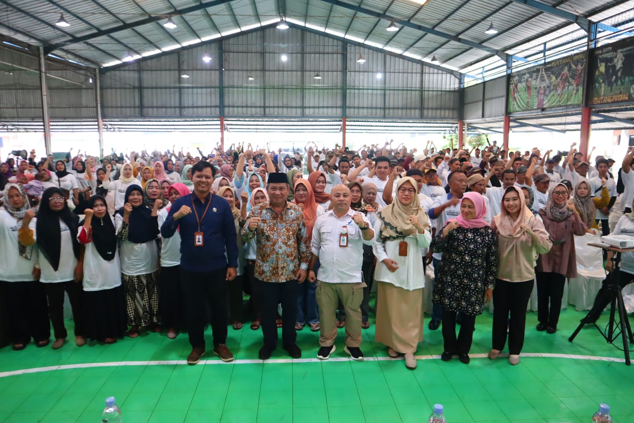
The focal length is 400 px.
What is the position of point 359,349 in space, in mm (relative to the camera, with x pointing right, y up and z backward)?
(387, -1247, -3594)

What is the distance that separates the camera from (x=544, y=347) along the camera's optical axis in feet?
12.4

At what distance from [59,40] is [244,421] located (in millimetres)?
17275

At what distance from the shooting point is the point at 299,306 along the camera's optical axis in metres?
4.11

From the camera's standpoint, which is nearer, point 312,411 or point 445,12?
point 312,411

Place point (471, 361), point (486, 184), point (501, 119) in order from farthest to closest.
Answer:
point (501, 119), point (486, 184), point (471, 361)

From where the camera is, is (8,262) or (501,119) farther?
(501,119)

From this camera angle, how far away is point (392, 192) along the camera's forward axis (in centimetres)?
454

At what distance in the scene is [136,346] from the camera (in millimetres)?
3748

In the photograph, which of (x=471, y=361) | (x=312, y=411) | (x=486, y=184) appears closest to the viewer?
(x=312, y=411)

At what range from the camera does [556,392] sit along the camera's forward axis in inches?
121

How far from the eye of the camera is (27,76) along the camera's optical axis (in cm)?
1852

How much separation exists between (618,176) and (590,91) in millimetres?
7560

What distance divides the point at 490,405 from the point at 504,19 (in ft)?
45.6

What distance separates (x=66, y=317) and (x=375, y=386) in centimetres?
349

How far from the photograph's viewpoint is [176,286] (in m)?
3.87

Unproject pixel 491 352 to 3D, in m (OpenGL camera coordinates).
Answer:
(1.56, -1.26, -3.56)

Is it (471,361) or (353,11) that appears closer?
(471,361)

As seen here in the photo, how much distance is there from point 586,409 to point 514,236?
4.32 feet

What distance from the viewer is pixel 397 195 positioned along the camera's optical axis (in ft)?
11.1

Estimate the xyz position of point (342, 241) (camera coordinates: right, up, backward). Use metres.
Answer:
(0.22, -0.25, -3.34)

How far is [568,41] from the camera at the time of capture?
13289mm

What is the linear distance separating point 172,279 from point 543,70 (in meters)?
15.4
